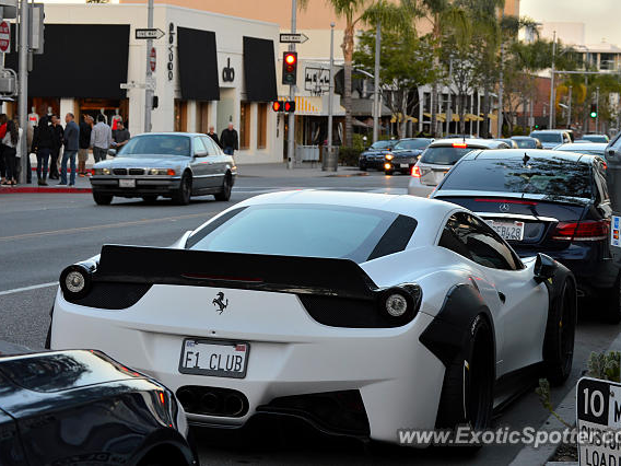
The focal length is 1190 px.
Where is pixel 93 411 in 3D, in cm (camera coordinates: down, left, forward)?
(52, 63, 349)

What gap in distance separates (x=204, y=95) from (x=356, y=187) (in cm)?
2096

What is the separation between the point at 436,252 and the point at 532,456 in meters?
1.21

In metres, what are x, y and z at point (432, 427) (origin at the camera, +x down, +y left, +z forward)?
(0.94, -0.59, 5.78)

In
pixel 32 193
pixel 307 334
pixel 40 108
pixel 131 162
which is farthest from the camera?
pixel 40 108

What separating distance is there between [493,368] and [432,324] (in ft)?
3.02

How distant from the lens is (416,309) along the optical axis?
18.6 ft

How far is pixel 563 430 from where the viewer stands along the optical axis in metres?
6.94

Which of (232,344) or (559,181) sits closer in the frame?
(232,344)

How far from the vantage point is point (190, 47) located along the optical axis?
5400 centimetres

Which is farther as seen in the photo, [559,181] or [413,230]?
[559,181]

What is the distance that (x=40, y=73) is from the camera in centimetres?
5176

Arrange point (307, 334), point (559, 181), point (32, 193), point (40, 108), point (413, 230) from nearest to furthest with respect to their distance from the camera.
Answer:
point (307, 334)
point (413, 230)
point (559, 181)
point (32, 193)
point (40, 108)

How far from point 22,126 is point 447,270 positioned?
90.1ft

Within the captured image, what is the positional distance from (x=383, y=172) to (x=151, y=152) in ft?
93.0

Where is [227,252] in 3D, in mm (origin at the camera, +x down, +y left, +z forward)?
(98, 421, 6102)

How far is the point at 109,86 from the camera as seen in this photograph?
2036 inches

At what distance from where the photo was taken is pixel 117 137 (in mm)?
37912

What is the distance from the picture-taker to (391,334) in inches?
219

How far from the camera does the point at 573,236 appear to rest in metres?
10.8

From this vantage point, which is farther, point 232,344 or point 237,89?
point 237,89

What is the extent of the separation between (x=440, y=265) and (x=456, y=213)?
0.91 metres

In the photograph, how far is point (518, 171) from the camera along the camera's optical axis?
11733mm
